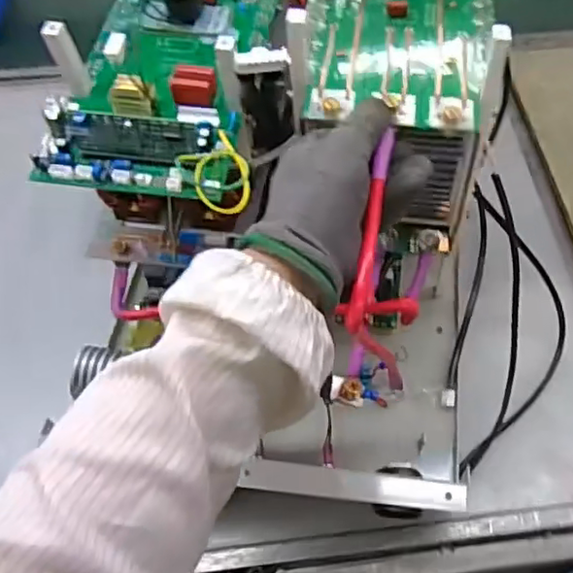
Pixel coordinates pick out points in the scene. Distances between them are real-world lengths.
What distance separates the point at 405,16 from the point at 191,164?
207mm

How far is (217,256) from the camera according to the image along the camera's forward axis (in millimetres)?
327

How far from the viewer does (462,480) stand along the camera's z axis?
0.50 meters

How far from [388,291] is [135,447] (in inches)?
14.26

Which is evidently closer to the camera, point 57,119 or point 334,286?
point 334,286

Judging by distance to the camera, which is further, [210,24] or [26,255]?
[26,255]

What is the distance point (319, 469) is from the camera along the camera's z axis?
0.47m

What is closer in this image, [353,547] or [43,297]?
[353,547]

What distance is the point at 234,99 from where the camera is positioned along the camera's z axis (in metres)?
0.42

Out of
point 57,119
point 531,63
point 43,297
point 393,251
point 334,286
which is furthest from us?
point 531,63

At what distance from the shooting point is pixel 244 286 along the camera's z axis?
1.004ft

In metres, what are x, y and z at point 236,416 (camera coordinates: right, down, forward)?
(-0.024, 0.067, 0.320)

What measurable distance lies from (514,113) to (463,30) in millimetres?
348

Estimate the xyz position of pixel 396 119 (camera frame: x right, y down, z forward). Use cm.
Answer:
(7.3, -10.8, 39.3)

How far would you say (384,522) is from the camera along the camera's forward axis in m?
0.51

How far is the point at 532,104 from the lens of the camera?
74.9cm

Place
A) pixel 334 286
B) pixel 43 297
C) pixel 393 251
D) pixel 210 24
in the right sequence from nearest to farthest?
pixel 334 286
pixel 210 24
pixel 393 251
pixel 43 297

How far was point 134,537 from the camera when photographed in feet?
0.92

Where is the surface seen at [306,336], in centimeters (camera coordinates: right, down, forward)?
(1.2, 2.6, 31.8)

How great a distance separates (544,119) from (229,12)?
44.5cm

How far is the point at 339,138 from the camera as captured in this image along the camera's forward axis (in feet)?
1.17

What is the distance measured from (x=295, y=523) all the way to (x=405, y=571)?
97 mm

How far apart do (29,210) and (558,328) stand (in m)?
0.58
